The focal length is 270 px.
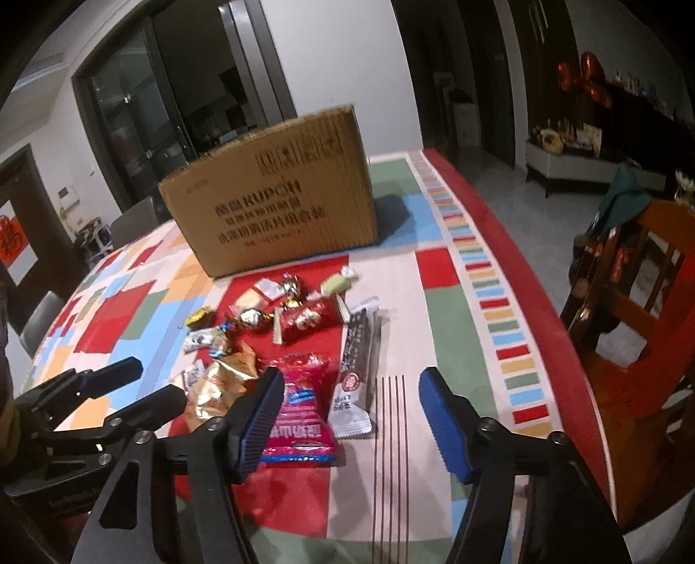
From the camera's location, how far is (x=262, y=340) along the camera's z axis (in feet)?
0.766

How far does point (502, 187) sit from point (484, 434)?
7.801ft

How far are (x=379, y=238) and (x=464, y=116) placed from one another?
11.078 feet

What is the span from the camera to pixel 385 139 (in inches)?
46.83

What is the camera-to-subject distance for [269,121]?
1.289 meters

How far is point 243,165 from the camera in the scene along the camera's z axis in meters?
0.223

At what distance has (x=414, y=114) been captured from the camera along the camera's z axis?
1075 millimetres

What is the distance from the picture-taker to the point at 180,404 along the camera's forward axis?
4.71 inches

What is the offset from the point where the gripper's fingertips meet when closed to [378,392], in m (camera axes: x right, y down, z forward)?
(0.017, 0.027, 0.045)

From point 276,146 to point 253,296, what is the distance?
0.153 meters

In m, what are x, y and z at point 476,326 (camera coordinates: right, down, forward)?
(0.096, 0.021, 0.190)

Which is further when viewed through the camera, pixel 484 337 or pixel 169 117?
pixel 169 117

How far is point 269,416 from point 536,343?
0.600ft

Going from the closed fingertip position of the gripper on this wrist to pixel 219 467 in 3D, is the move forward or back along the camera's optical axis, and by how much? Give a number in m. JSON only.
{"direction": "back", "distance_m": 0.073}

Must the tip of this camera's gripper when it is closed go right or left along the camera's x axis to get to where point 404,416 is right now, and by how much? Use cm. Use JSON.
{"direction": "right", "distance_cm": 3.2}

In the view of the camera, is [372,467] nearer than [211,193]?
Yes

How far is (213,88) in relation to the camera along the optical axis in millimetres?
2361

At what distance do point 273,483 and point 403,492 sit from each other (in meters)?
0.083

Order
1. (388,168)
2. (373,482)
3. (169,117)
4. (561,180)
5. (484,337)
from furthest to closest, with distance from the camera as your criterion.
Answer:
1. (561,180)
2. (169,117)
3. (388,168)
4. (484,337)
5. (373,482)

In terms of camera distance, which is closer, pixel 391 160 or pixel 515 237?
pixel 391 160

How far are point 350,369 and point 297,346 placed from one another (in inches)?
2.63

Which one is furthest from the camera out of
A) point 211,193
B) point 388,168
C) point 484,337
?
point 388,168

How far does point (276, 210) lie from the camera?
26.0 centimetres

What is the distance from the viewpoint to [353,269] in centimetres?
27.0

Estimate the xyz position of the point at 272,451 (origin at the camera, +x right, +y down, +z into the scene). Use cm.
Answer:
(-5.1, 9.9, 14.7)

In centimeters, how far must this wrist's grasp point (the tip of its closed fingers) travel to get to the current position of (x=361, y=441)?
5.7

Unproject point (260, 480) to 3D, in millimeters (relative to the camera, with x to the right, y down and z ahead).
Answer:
(-61, 121, 140)
